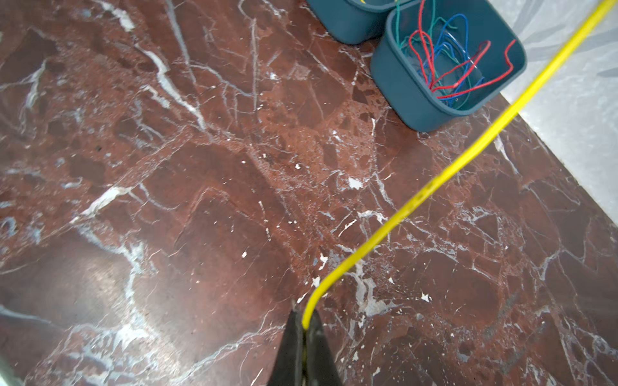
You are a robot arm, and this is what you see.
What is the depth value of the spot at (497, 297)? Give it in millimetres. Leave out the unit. 297
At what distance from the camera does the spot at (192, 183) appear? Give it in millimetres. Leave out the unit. 234
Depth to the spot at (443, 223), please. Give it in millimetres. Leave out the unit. 304
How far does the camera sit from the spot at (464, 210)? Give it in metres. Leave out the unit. 0.320
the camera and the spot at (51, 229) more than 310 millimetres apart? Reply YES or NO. NO
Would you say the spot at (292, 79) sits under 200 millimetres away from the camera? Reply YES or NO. NO
